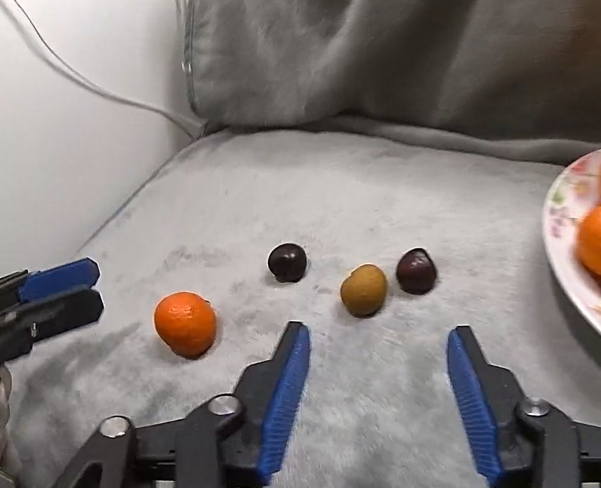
Work out how far the point at (340, 87) is from the camera's viewpoint. In cm, please. Number only. -> 31.8
How far is the kiwi at (364, 290) from me, looking through this camera? In cm, please. Number only. -> 19.5
Could you work out the distance between the plums at (287, 262) and the kiwi at (364, 290)? In cm, please. Number only. -> 6.0
